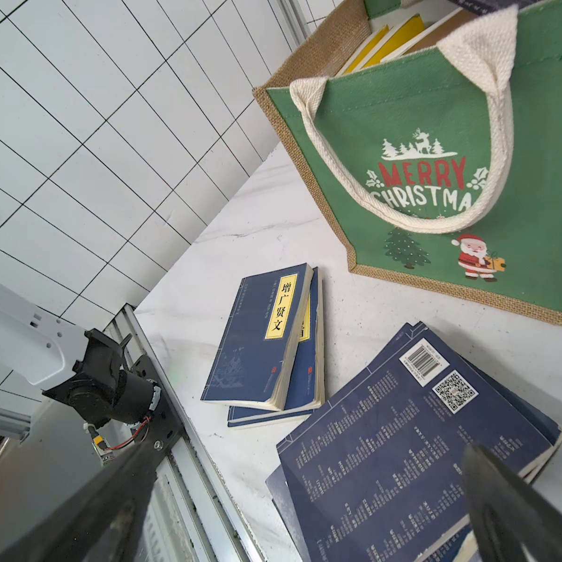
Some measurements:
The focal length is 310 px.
How far laterally do the gripper fingers have to travel to be aligned with the canvas bag at (502, 170)? 0.122 m to the right.
How far laterally do the gripper fingers have to travel to be aligned with the yellow label at (281, 306)? 0.037 m to the left.
Using the camera on my hand, how far up or down is the canvas bag at (502, 170) from where I point? 0.057 m up.
If the hand keeps moving straight where it points, how far until the fingertips are level with the yellow label at (281, 306)? 0.305 m.
Along the direction of approach, how far does the canvas bag at (502, 170) lie ahead of the tips? 0.145 m.
